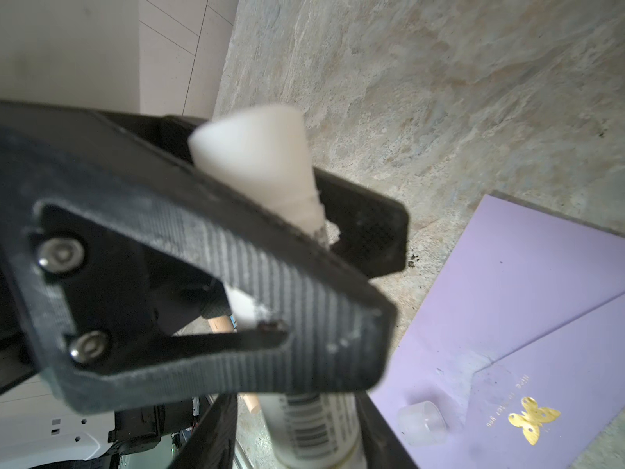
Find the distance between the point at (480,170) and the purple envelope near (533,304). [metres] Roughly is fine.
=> Estimated: 0.10 m.
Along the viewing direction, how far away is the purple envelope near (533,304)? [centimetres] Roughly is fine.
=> The purple envelope near (533,304) sits about 18 cm away.
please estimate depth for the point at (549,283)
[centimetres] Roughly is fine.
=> That's 18 cm.
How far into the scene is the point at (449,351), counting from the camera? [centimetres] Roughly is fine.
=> Roughly 21 cm from the viewpoint.
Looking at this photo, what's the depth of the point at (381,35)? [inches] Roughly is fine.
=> It's roughly 12 in from the lens.
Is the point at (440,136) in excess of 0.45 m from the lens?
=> Nope
